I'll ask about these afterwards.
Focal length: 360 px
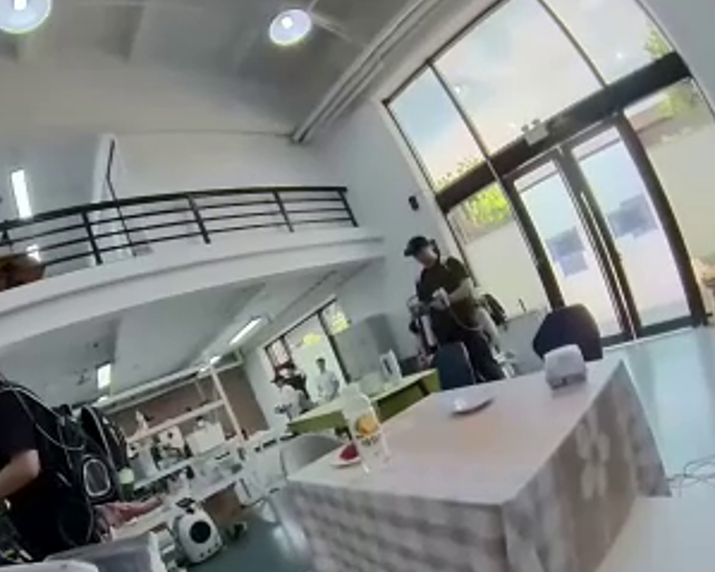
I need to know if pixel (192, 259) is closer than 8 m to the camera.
Yep
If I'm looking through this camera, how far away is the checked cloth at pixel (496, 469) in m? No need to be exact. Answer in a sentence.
From where the picture was taken, the checked cloth at pixel (496, 469) is about 0.50 m away.
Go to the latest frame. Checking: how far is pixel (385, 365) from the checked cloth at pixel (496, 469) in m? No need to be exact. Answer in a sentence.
The vector from pixel (385, 365) to the checked cloth at pixel (496, 469) has a length of 1.78 m.
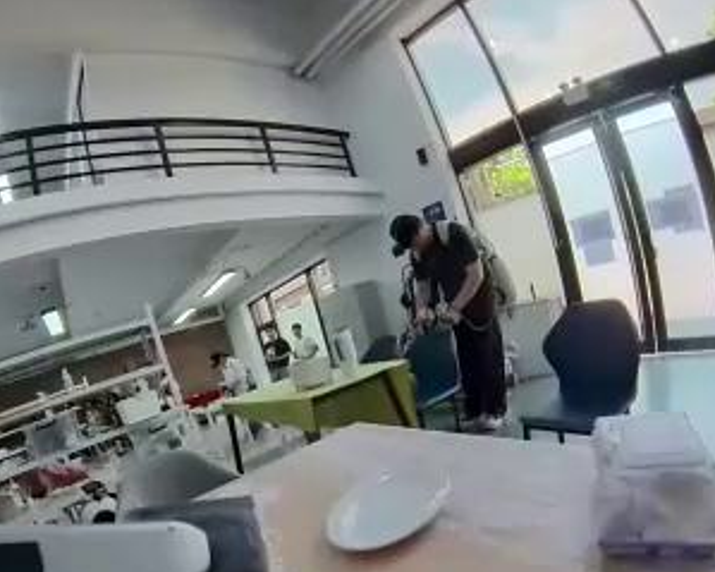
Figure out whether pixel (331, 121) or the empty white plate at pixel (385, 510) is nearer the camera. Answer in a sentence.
In the comparison between the empty white plate at pixel (385, 510) and pixel (331, 121), the closer to the camera is the empty white plate at pixel (385, 510).
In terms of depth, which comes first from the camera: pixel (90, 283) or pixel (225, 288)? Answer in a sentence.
Out of pixel (90, 283) and pixel (225, 288), closest to the camera is pixel (90, 283).
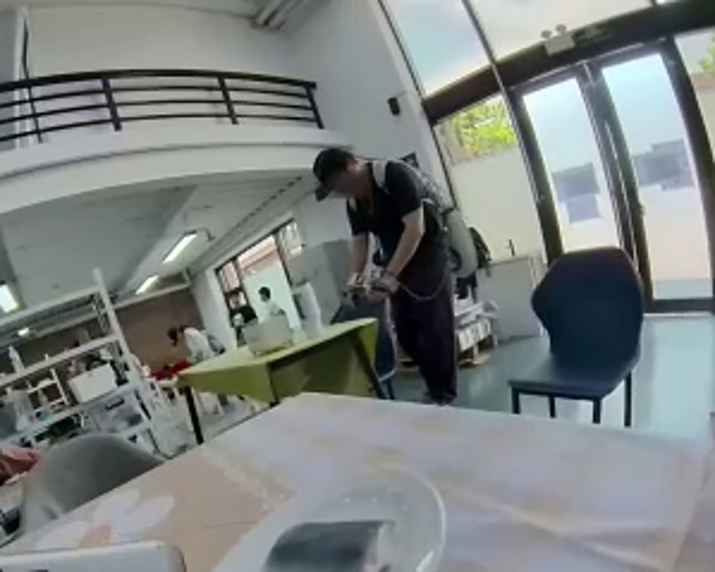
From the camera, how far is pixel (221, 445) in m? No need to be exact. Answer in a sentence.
The depth of pixel (221, 445) is 0.40 m.
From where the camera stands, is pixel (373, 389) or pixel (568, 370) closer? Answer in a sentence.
Comparing pixel (373, 389) with pixel (568, 370), the nearer to the camera is pixel (568, 370).
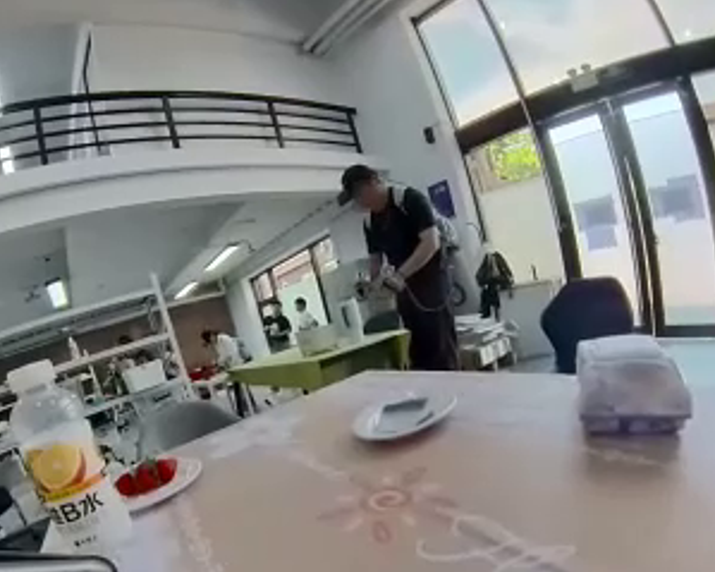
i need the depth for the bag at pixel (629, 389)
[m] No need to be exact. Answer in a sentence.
The distance between the lens and the bag at pixel (629, 389) is 0.28 m.
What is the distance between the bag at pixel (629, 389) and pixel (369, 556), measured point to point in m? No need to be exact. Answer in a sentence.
Between the bag at pixel (629, 389) and pixel (369, 556), the distance is 0.27 m.
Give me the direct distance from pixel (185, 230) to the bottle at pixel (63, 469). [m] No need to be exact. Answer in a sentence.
The vector from pixel (185, 230) to the bottle at pixel (63, 469) has a length of 4.57 m.
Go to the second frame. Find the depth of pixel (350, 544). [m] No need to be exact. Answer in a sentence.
The scene depth at pixel (350, 544) is 0.28 m.
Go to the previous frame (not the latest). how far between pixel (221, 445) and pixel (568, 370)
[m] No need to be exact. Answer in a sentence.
From pixel (221, 445) to pixel (568, 370) it is 1.28 m.
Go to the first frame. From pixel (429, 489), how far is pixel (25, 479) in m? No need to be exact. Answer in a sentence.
Going straight from pixel (429, 489) to pixel (25, 479) covers 1.58 m.
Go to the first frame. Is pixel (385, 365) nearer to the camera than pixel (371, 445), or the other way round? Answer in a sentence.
Between pixel (385, 365) and pixel (371, 445), the nearer to the camera turns out to be pixel (371, 445).
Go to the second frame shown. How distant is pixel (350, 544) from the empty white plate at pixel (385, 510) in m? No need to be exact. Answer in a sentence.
Going straight from the empty white plate at pixel (385, 510) to pixel (350, 544) covers 0.07 m.
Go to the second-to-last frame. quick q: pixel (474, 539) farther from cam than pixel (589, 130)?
Nope
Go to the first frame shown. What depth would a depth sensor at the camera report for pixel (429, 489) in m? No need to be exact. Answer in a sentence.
Seen from the camera, pixel (429, 489) lies at a depth of 0.52 m.
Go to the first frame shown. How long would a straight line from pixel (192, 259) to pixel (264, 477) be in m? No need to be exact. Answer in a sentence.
A string stretched from pixel (192, 259) to pixel (264, 477) would measure 2.58 m.
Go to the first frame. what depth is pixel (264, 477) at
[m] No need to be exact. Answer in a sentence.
Pixel (264, 477) appears at a camera distance of 3.63 m.
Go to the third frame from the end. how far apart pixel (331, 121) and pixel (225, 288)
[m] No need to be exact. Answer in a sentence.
Measured in 3D, the distance from pixel (331, 121) to pixel (225, 288) is 2.80 m.
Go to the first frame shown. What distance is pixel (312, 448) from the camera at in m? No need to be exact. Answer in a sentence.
The distance from the camera to pixel (312, 448) is 1.39 m.
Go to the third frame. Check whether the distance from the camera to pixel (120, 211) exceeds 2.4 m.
Yep
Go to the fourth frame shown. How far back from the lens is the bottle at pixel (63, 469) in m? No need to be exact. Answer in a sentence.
By my estimate, the bottle at pixel (63, 469) is 0.20 m from the camera.
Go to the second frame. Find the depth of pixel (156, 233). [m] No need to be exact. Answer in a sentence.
The camera is separated from pixel (156, 233) by 3.10 m.
